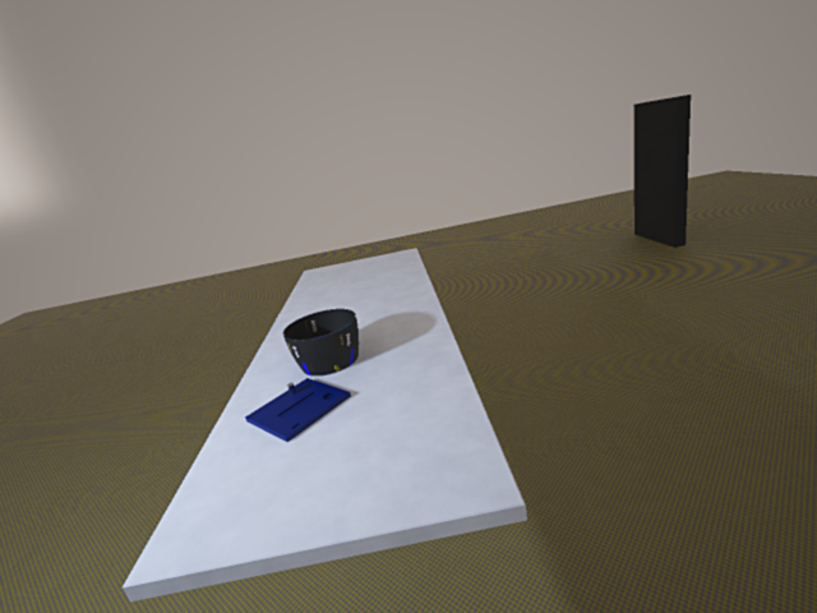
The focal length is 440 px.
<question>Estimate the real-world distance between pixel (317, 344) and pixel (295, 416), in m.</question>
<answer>0.172 metres</answer>
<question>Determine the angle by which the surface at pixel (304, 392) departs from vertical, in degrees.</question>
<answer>87 deg</answer>
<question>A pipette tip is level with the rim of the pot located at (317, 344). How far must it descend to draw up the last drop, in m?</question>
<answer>0.098 metres</answer>
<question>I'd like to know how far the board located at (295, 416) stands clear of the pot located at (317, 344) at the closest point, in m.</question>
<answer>0.020 metres</answer>
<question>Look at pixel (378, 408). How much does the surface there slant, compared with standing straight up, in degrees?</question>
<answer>90 deg</answer>
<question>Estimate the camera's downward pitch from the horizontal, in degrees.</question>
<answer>20 deg</answer>
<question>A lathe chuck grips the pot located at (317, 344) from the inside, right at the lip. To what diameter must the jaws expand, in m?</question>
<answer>0.167 metres</answer>
